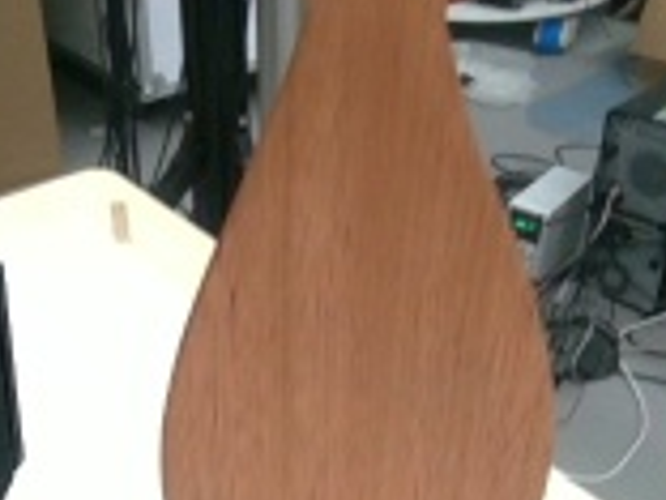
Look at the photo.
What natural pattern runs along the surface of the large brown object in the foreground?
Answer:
Woodgrain
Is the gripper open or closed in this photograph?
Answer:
It cannot be determined
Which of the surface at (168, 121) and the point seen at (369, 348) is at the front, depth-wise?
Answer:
The point seen at (369, 348).
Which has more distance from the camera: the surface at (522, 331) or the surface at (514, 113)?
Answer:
The surface at (514, 113).
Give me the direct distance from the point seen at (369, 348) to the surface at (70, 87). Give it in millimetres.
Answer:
Approximately 2464 millimeters.
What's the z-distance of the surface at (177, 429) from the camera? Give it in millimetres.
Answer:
Approximately 165 millimeters.
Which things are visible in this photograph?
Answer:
Brown wooden object, pale table, cables, electronic equipment
